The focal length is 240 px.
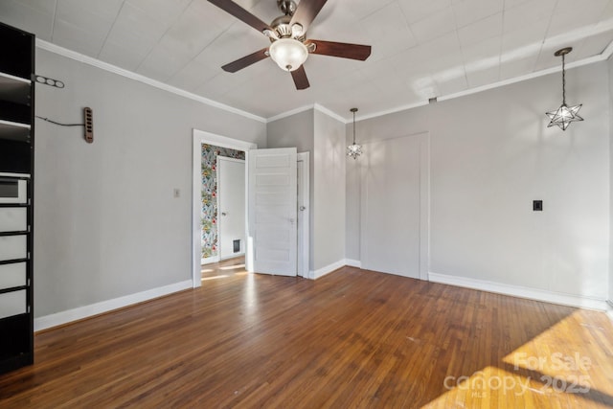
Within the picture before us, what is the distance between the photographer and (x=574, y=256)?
2.79 m

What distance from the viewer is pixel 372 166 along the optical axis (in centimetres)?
434

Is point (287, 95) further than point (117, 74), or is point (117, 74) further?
point (287, 95)

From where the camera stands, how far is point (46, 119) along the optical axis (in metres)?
2.36

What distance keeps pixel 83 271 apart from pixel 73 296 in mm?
255

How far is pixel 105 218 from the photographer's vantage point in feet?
8.85

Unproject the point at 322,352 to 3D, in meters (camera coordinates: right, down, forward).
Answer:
(0.13, 1.24, 1.99)

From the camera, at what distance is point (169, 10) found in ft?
6.40

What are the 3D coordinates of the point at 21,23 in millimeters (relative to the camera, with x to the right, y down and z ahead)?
(-2474, -1572, 2070)

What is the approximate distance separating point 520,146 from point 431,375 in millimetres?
3030

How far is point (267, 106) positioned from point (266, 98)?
0.32 m

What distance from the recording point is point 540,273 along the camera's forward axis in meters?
2.97

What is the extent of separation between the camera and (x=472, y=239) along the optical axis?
134 inches

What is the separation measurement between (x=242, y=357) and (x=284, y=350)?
346mm

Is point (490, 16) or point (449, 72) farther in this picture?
point (449, 72)

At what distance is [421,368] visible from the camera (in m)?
1.81

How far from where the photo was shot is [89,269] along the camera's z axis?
8.48ft

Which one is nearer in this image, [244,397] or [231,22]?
[244,397]

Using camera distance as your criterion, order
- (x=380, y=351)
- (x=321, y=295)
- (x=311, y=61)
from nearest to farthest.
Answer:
(x=380, y=351) → (x=311, y=61) → (x=321, y=295)

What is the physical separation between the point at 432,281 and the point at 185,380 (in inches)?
137

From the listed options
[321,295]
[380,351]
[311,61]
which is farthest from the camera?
[321,295]

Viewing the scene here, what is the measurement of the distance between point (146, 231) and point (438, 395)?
11.0 ft

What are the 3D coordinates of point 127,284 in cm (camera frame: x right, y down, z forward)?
(-214, 95, 285)
